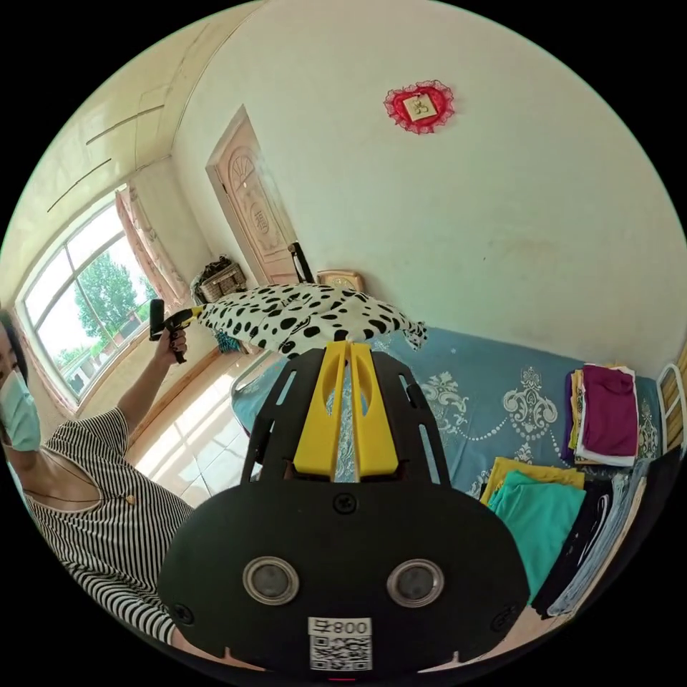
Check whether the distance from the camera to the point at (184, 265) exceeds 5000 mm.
No.
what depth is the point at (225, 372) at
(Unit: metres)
Depth: 2.899 m.
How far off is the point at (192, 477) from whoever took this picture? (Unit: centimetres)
148.2 cm.
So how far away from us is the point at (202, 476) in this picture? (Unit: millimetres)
The point at (202, 476) sits about 1477 mm away.
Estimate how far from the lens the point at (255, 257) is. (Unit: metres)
About 2.229 m.
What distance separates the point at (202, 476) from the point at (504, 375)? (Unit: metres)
It's about 2.599 m.
